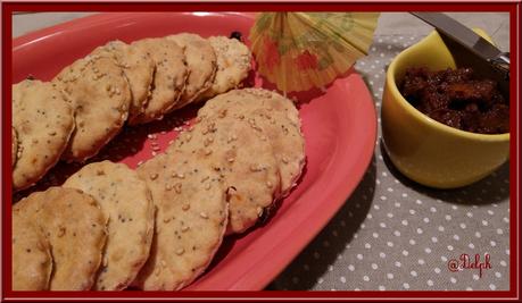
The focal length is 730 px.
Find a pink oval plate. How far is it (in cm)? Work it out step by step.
Location: (320, 128)
Edge pixels: (43, 30), (340, 203)
Size in pixels = √((340 − 43)² + (203 − 30)²) = 344 px
True size ≈ 19.5 cm
Depth = focal length × true size ÷ size in pixels = 730 × 19.5 ÷ 344 = 41.4 cm
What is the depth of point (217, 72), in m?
0.444
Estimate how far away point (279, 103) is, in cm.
42.7
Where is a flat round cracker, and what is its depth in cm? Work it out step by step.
Location: (182, 220)
Edge pixels: (174, 289), (189, 154)
Size in pixels = √((189 − 174)² + (289 − 154)²) = 136 px
True size ≈ 6.6 cm
Depth = focal length × true size ÷ size in pixels = 730 × 6.6 ÷ 136 = 35.4 cm
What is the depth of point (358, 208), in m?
0.409
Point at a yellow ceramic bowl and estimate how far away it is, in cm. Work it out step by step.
Location: (430, 135)
Edge pixels: (398, 55), (462, 185)
Size in pixels = √((462 − 398)² + (185 − 55)²) = 145 px
True size ≈ 7.8 cm
Depth = focal length × true size ÷ size in pixels = 730 × 7.8 ÷ 145 = 39.3 cm
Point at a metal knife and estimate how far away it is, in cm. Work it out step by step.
Location: (467, 40)
Edge pixels: (413, 11), (508, 66)
Size in pixels = √((508 − 413)² + (66 − 11)²) = 110 px
True size ≈ 6.2 cm
Depth = focal length × true size ÷ size in pixels = 730 × 6.2 ÷ 110 = 41.1 cm
